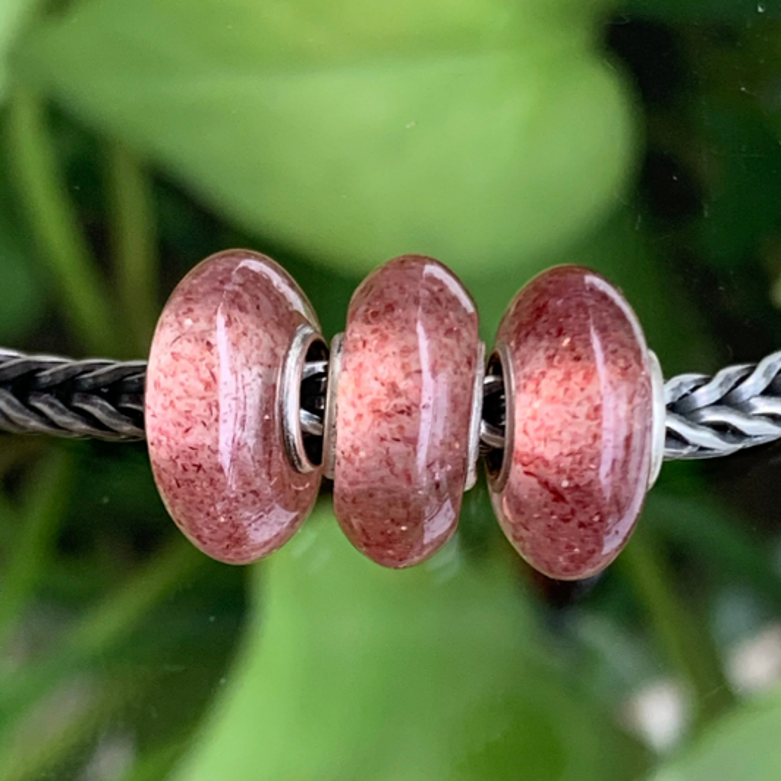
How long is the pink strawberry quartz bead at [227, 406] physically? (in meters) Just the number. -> 0.014
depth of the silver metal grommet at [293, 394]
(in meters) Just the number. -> 0.056
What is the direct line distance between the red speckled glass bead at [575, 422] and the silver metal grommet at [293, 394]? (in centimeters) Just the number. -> 1.3
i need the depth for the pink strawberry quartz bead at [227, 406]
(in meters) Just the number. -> 0.055
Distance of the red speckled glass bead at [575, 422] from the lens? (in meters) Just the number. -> 0.054
